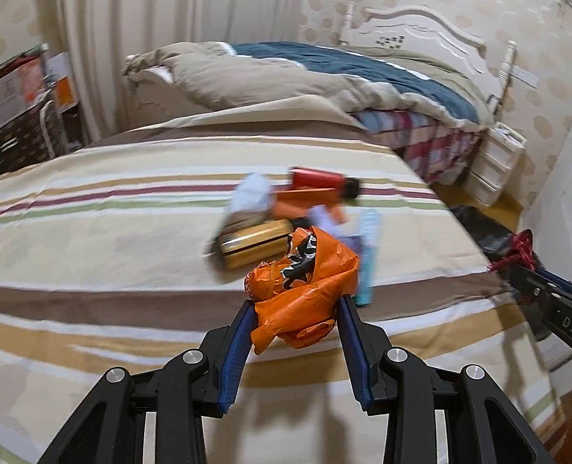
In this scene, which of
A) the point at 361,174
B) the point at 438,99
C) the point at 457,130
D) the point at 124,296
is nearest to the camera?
the point at 124,296

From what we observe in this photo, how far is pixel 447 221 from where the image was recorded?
0.250 metres

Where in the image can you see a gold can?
(256, 243)

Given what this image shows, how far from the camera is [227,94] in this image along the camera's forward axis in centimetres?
46.6

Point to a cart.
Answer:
(1, 112)

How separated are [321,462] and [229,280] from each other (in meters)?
0.127

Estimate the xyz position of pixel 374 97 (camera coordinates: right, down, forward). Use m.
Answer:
(0.193, -0.300, 0.518)

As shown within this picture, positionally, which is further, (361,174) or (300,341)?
(361,174)

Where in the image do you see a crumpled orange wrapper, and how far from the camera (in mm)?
(300, 284), 108 mm

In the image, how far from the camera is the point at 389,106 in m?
0.577

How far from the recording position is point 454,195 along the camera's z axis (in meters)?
1.531

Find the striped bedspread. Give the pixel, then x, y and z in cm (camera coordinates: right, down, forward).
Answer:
[74, 252], at (-17.8, 1.5, 17.3)

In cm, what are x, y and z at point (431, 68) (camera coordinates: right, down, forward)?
(99.2, -115.0, 139.5)

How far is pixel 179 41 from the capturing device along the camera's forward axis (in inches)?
55.44

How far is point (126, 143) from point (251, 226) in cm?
25.9

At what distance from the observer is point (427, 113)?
2.287ft

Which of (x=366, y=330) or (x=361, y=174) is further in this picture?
(x=361, y=174)

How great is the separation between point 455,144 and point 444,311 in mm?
1283

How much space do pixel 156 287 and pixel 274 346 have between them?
0.288 feet

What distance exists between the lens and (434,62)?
1.426m

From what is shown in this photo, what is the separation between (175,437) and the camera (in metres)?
0.044
